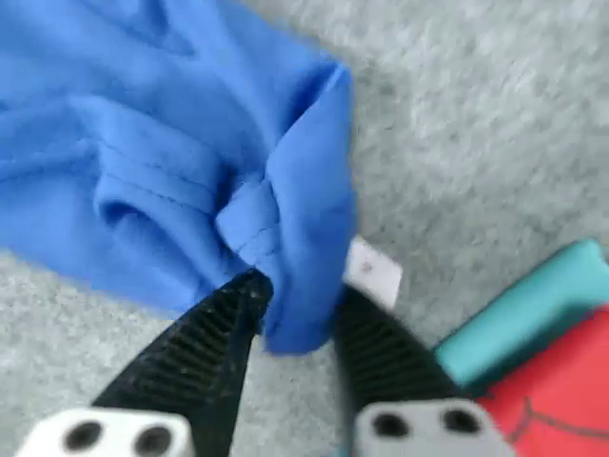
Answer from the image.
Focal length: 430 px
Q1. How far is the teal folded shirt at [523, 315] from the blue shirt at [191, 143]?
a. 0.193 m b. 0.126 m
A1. b.

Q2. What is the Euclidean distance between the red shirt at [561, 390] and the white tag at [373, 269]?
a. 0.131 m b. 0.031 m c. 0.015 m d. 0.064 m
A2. d.

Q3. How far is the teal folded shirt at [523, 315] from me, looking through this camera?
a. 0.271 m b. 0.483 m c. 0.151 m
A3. c.

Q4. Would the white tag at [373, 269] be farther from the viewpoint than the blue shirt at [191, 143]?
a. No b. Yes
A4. b.

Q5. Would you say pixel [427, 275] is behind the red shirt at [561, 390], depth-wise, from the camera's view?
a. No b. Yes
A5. b.

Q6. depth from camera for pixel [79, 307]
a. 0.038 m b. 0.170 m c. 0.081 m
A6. b.

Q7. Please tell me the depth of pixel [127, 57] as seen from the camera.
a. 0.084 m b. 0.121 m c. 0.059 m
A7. b.

